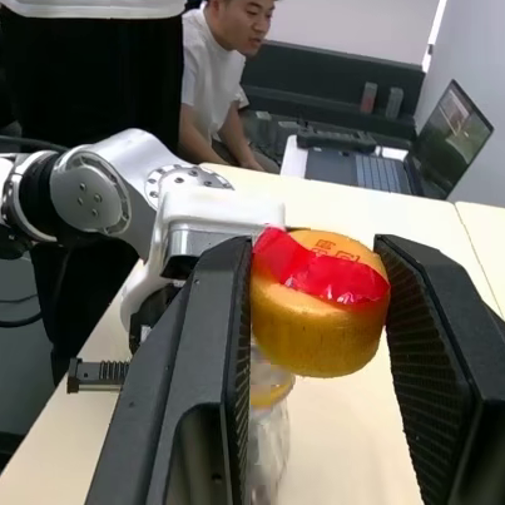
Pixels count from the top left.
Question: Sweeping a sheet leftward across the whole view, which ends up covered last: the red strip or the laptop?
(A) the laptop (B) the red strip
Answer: (B)

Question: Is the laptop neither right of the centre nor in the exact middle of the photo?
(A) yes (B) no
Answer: (B)

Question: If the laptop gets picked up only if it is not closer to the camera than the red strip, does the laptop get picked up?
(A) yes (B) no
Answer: (A)

